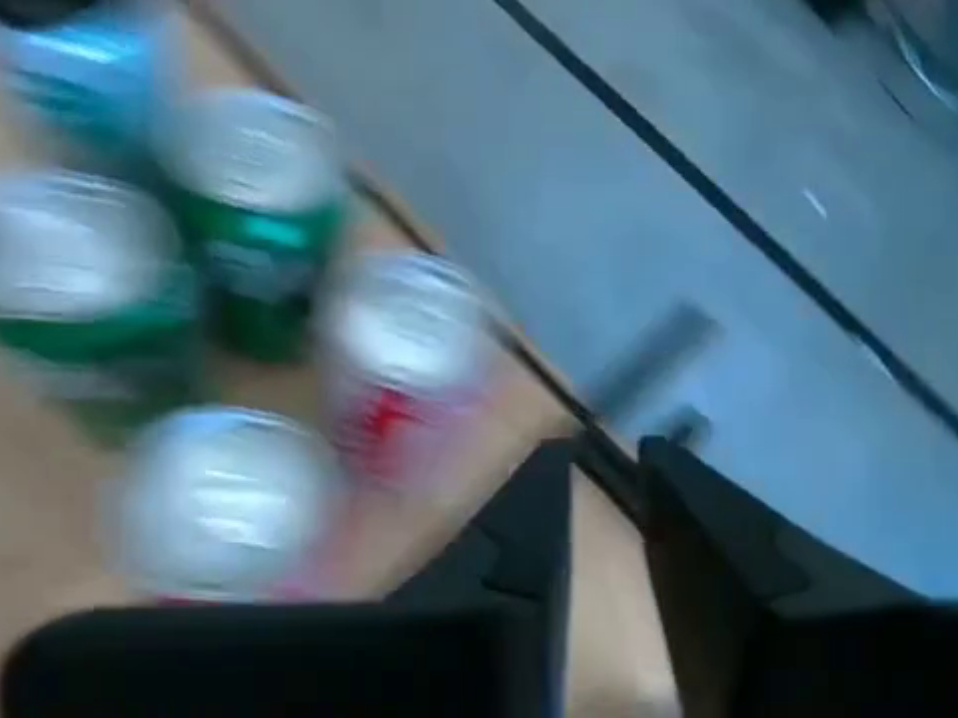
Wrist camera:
whats the distance gripper tips -> the can at pixel (250, 156)
(A) 19.1 cm
(B) 13.0 cm
(C) 8.9 cm
(A) 19.1 cm
To grab the canned beverage at pixel (72, 288), do I steer left or right?
(A) right
(B) left
(B) left
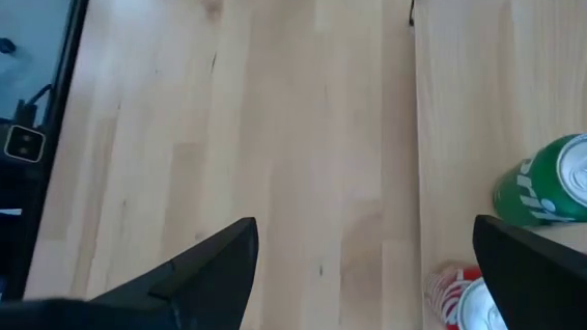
whats the distance gripper tips -> the green can at pixel (581, 181)
(A) 20.1 cm
(B) 8.7 cm
(C) 13.2 cm
(D) 5.8 cm
(A) 20.1 cm
To grab the canned beverage at pixel (458, 298), do I steer left or right?
(A) left
(B) right
(B) right
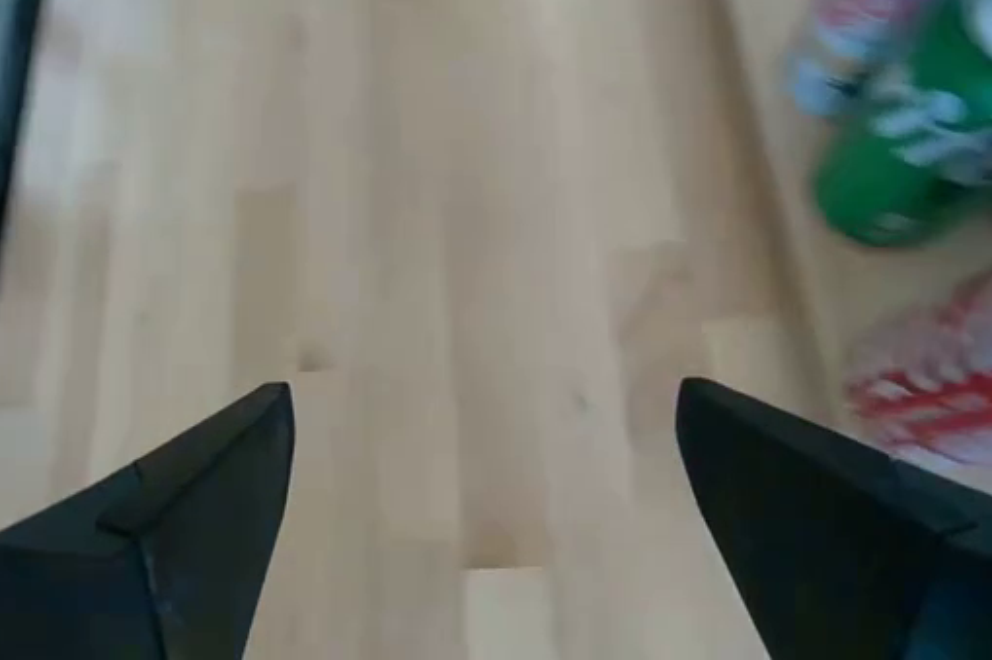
whats the distance gripper tips -> the red Coca-Cola can at pixel (948, 366)
(A) 19.1 cm
(B) 32.7 cm
(C) 11.1 cm
(A) 19.1 cm
To grab the green can at pixel (942, 135), do I steer left or right?
(A) right
(B) left
(A) right
